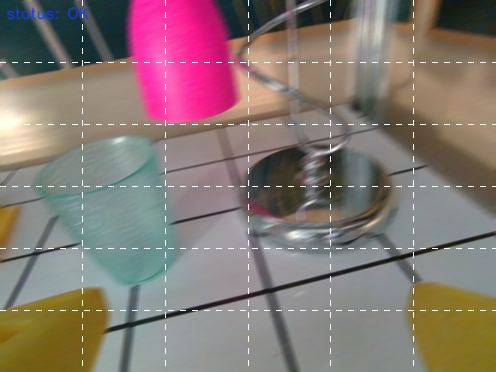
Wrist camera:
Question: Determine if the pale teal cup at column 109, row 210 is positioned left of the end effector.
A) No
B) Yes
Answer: B) Yes

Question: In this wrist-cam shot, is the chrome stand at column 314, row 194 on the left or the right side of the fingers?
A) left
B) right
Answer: B) right

